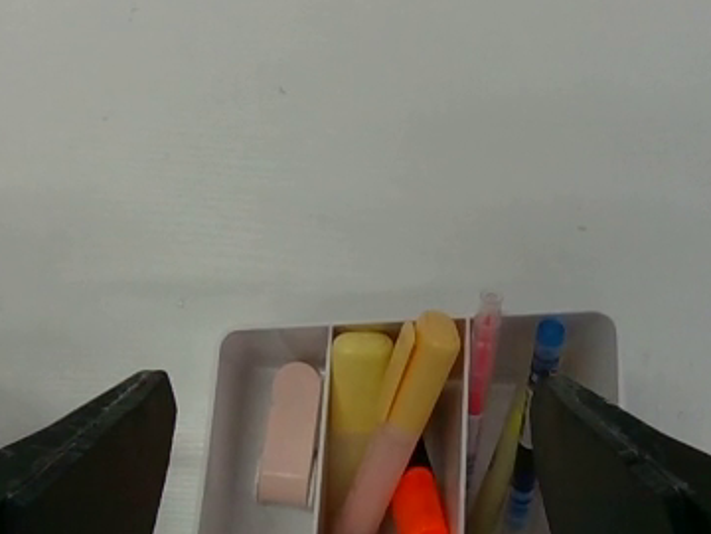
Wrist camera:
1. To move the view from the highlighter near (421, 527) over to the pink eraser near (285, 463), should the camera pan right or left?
Left
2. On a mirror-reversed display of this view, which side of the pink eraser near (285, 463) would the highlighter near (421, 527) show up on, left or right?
Left
